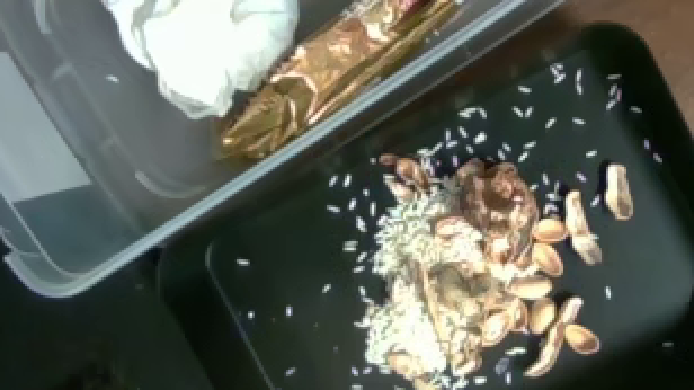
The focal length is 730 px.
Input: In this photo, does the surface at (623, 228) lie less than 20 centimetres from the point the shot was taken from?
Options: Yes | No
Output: No
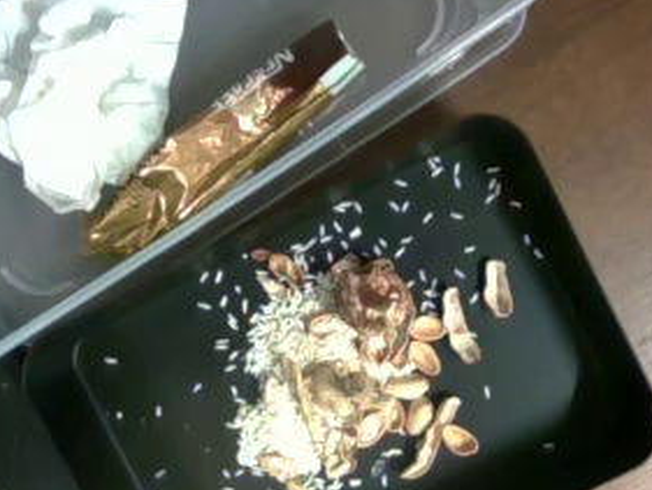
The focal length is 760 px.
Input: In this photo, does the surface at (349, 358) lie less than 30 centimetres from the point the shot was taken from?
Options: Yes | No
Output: No
